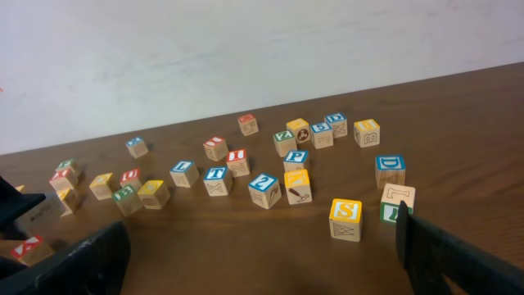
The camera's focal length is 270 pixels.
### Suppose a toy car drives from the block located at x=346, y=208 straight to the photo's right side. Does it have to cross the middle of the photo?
no

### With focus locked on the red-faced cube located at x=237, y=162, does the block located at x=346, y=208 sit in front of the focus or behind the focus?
in front of the focus

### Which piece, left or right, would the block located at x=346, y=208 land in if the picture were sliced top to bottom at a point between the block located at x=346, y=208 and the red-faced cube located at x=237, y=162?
right

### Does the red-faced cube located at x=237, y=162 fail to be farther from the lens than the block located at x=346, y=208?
no

